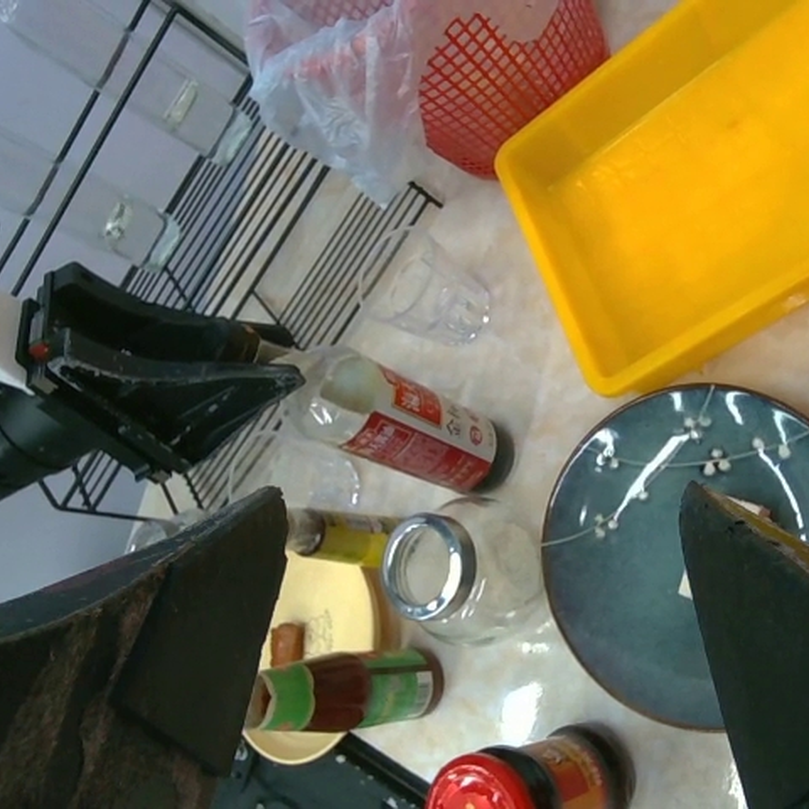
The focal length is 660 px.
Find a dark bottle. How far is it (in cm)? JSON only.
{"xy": [331, 691], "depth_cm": 43.5}
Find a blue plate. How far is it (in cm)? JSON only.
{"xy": [612, 543], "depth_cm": 46.0}
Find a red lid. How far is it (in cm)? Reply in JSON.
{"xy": [474, 782], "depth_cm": 33.1}
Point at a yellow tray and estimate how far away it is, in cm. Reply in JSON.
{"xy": [707, 186], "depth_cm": 49.8}
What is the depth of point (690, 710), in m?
0.39
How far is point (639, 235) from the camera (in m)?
0.52
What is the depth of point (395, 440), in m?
0.44
